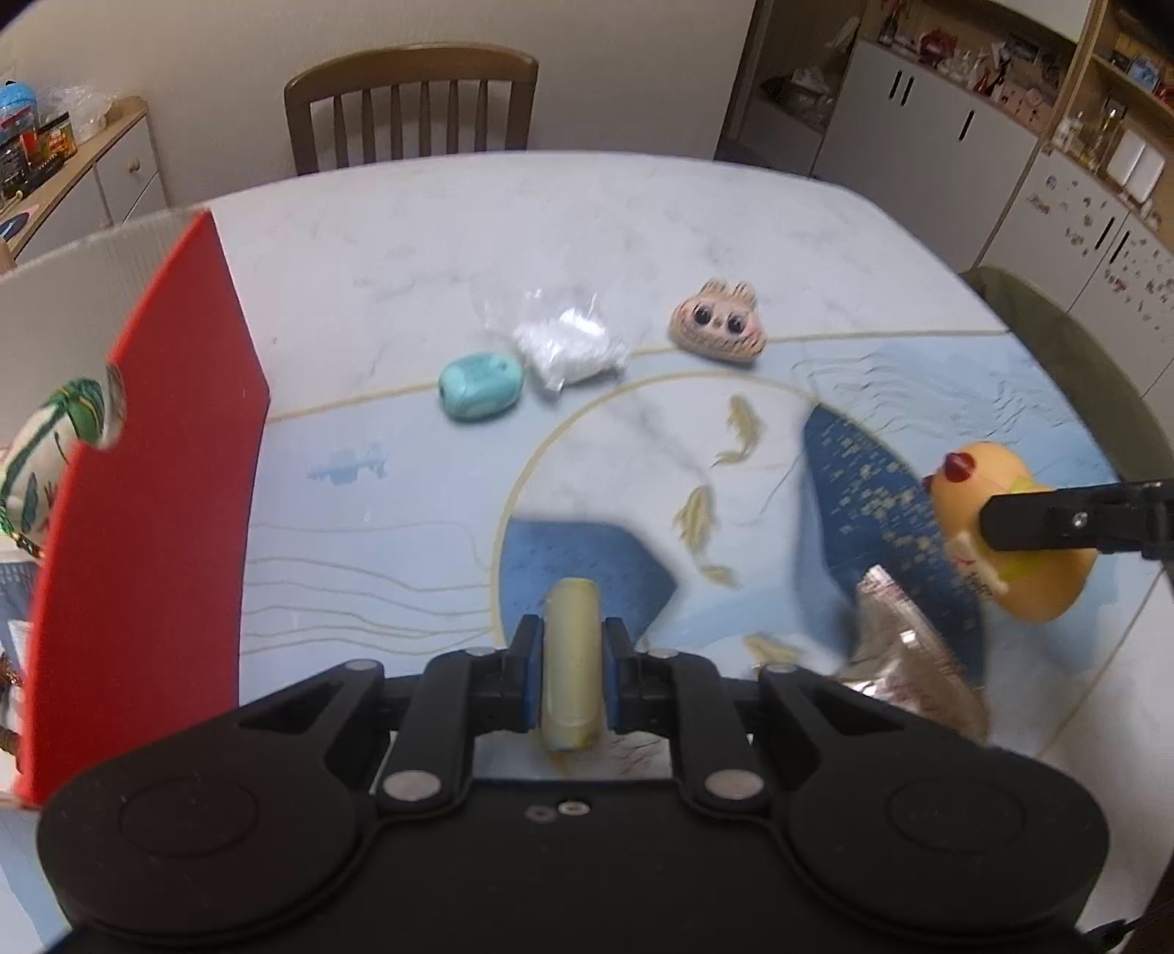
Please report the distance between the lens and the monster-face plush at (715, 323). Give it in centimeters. around 27.8 centimeters
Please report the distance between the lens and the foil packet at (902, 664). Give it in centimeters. around 16.2 centimeters
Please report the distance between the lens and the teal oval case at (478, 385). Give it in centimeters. around 23.4 centimeters
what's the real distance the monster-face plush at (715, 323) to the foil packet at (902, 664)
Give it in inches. around 7.7 inches
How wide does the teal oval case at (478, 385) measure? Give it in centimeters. around 3.8 centimeters
